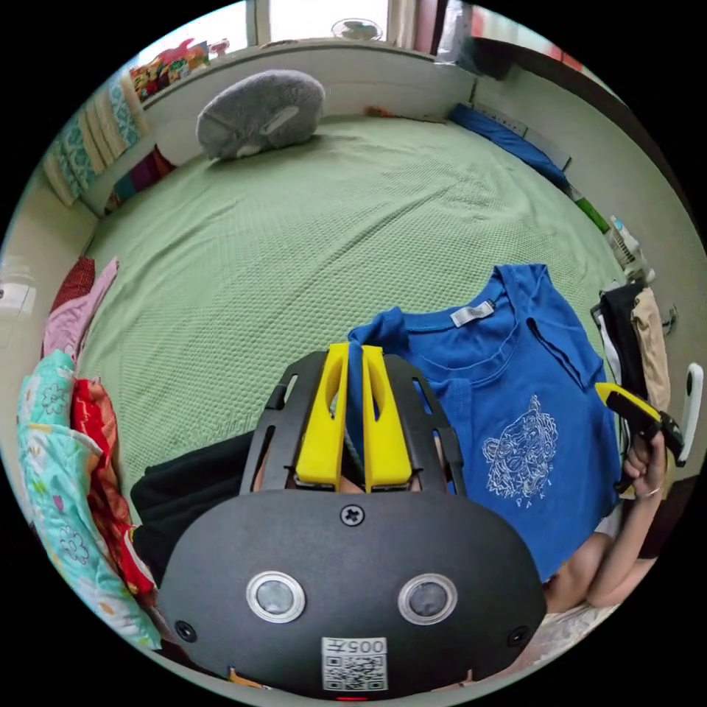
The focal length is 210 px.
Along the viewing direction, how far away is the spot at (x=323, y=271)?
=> ~30.3cm
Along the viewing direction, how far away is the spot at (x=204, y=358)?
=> ~26.3cm
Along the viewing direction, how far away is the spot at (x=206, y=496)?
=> ~16.4cm
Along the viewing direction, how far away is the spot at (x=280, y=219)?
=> ~35.4cm
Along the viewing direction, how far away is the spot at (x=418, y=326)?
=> ~27.8cm
